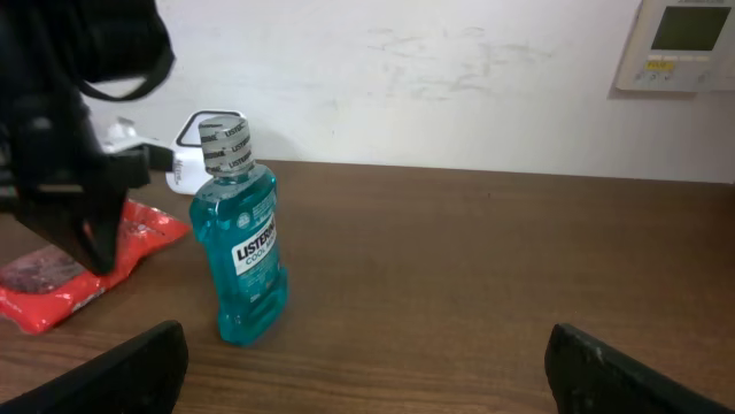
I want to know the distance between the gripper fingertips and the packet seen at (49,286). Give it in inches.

approx. 13.4 inches

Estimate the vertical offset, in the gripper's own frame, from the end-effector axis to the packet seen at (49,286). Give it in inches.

4.7 inches down

